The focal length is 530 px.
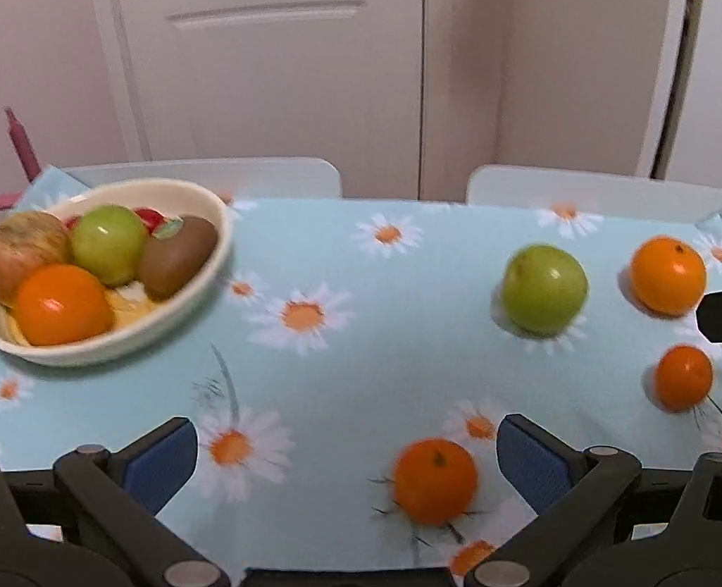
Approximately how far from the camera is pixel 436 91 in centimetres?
121.0

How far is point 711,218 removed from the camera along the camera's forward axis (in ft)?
1.302

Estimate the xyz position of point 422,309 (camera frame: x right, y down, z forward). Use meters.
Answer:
(0.039, 0.010, 0.334)

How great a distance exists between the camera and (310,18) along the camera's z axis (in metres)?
1.115

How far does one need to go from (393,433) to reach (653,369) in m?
0.168

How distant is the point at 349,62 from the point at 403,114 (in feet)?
0.627

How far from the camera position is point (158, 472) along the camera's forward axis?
0.375 feet

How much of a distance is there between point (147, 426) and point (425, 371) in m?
0.159

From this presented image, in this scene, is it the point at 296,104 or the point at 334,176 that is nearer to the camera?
the point at 334,176

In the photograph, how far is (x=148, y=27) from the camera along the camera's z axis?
1.136m

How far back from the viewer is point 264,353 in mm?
308

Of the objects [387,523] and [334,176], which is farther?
[334,176]

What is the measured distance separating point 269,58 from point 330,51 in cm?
15.1

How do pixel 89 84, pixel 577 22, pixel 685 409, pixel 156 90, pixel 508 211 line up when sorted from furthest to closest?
pixel 156 90 → pixel 89 84 → pixel 577 22 → pixel 508 211 → pixel 685 409

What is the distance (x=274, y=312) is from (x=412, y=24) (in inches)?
39.88

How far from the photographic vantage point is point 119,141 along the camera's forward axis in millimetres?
1323

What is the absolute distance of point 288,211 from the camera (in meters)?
0.423

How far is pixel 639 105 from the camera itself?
0.444m

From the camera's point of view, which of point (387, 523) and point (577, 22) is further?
point (577, 22)

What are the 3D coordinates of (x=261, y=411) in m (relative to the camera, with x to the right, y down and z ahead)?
(-0.053, 0.063, 0.276)

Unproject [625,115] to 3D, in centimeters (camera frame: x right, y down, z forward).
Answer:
(27.8, -18.8, 48.0)

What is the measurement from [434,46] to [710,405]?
108.7 cm

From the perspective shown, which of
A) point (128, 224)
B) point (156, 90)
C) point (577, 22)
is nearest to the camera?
point (128, 224)
